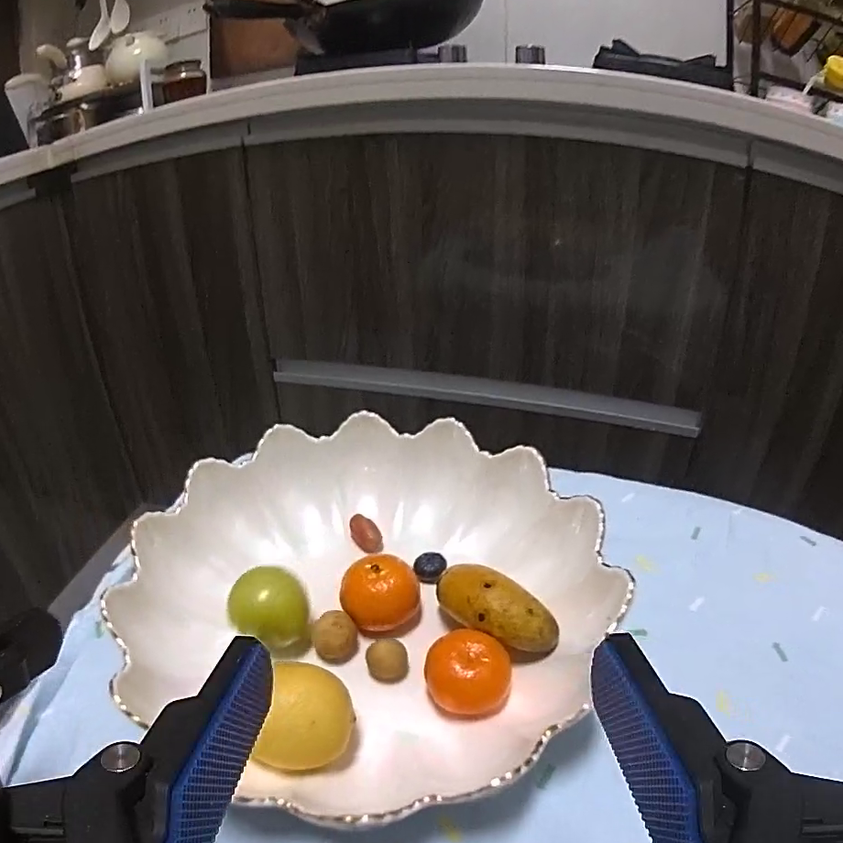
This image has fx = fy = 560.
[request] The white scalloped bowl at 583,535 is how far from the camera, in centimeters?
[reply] Approx. 32.3 cm.
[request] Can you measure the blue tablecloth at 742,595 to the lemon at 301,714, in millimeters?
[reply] Approx. 299 mm.
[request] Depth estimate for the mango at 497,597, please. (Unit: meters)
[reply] Approx. 0.292 m.
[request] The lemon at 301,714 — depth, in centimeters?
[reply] Approx. 23.5 cm.
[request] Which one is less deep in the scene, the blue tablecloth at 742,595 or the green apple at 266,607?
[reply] The green apple.
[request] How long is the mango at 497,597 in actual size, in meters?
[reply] Approx. 0.077 m.
